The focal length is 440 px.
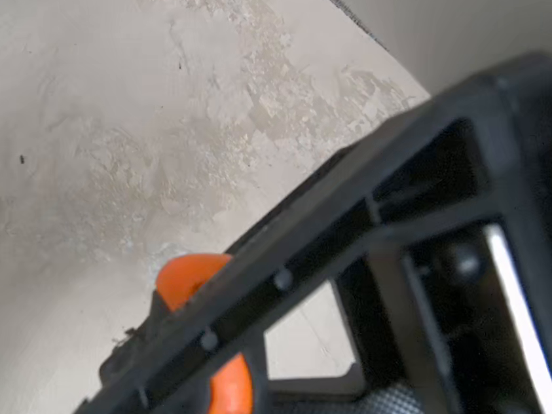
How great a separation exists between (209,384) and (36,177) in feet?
0.594

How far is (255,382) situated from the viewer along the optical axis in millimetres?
81

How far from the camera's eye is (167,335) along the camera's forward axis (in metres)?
0.068

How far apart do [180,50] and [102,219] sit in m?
0.140

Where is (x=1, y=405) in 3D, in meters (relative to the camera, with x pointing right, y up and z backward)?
(-0.114, -0.077, -0.161)

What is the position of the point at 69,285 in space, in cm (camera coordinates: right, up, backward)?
(-10.0, -3.5, -19.7)

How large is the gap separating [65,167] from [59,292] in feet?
0.215

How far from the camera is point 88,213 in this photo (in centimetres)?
21.9

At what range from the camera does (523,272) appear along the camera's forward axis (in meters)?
0.059

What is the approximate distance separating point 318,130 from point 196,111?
101mm

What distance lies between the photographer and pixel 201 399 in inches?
2.97

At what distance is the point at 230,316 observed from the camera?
0.068m

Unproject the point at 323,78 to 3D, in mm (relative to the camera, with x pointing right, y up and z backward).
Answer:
(34, 96, -380)

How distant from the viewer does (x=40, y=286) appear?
190 mm

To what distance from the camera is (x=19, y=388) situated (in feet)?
0.549

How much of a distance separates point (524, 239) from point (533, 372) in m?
0.016

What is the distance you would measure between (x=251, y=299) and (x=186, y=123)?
231mm

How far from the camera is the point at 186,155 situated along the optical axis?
270 mm
